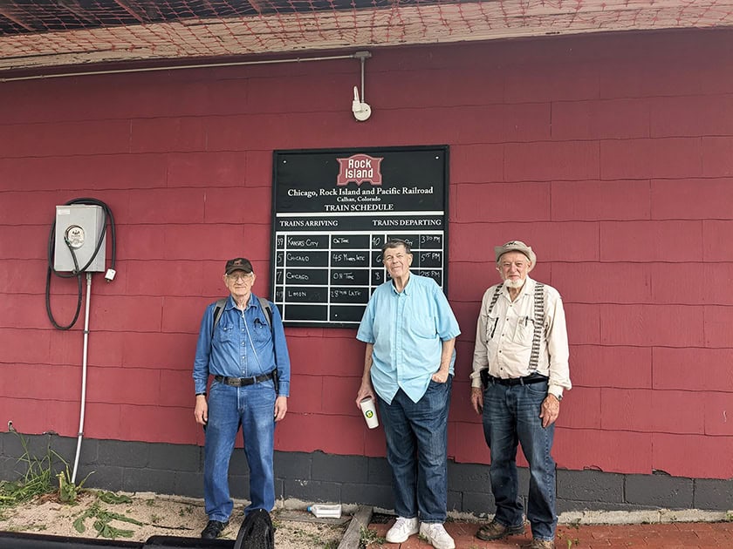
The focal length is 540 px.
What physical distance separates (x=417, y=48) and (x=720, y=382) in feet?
8.91

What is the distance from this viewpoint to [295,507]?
3.43 m

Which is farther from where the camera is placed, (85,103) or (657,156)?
(85,103)

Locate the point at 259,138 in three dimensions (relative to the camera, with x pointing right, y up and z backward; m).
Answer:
(-0.71, 0.91, -3.58)

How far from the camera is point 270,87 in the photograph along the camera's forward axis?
3.59 metres

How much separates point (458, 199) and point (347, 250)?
0.77m

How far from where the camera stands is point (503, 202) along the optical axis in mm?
3305

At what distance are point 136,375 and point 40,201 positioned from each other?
4.69 ft

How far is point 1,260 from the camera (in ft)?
12.6

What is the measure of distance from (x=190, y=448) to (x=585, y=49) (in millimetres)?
3575

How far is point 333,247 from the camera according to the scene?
3.44 meters

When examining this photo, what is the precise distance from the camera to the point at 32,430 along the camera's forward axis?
3.74m

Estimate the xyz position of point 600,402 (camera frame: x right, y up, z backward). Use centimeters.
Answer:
(138, -76, -316)

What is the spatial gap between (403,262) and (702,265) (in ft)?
5.74

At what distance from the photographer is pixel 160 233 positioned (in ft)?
12.0

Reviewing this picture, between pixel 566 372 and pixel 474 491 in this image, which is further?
pixel 474 491

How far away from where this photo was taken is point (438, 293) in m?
3.03

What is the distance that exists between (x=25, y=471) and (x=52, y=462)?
21 centimetres

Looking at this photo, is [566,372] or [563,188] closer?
[566,372]

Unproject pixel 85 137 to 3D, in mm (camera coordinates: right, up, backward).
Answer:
(-1986, 973, -3793)

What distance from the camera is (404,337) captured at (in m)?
2.95
